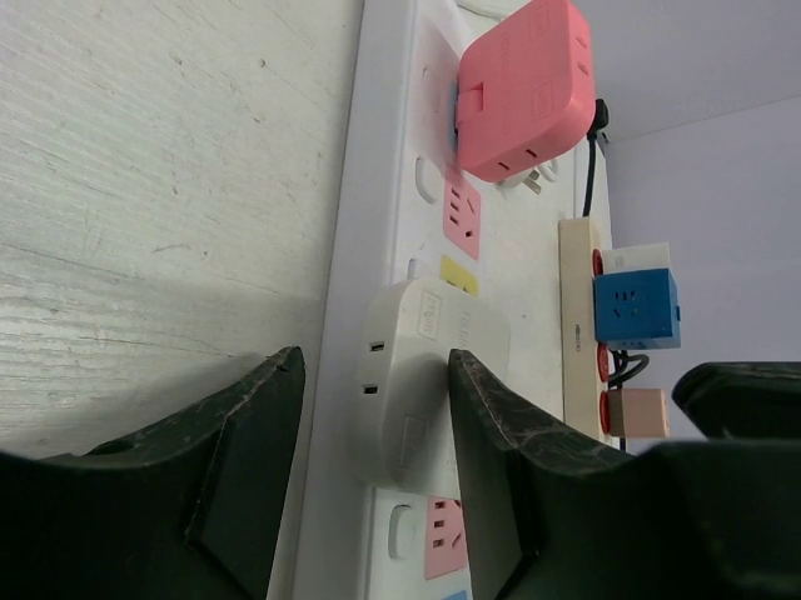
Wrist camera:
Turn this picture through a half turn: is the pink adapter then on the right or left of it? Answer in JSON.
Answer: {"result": "left"}
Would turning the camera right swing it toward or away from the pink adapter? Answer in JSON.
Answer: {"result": "toward"}
